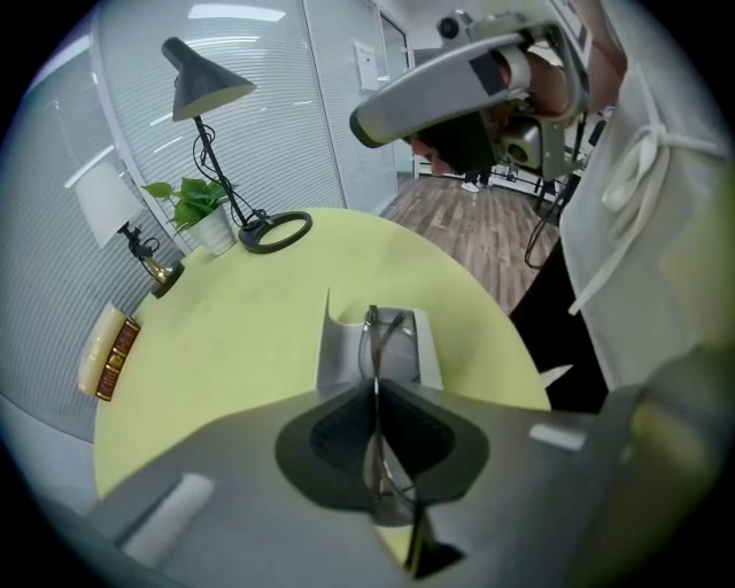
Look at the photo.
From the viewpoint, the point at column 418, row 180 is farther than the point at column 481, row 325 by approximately 246.3 centimetres.
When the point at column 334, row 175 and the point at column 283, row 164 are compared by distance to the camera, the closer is the point at column 283, row 164.
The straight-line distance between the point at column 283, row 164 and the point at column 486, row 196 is 263.0 centimetres.
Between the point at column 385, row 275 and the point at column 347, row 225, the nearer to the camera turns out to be the point at column 385, row 275.
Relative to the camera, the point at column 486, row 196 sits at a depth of 207.1 centimetres.
